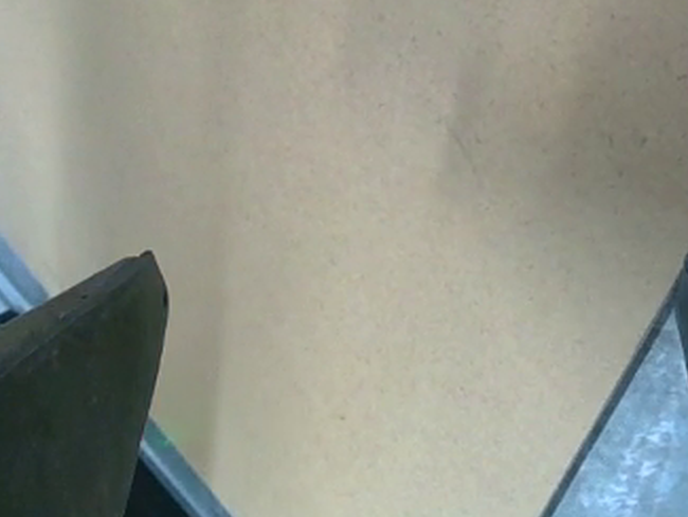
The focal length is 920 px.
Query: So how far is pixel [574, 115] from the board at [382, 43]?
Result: 4.7cm
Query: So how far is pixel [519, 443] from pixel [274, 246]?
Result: 8.4cm
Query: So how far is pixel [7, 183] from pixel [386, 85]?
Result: 23.5cm
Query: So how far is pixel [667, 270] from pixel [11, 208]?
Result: 29.9cm
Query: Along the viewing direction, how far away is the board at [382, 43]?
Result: 18.4cm
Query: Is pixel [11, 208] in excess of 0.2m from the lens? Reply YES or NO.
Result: YES
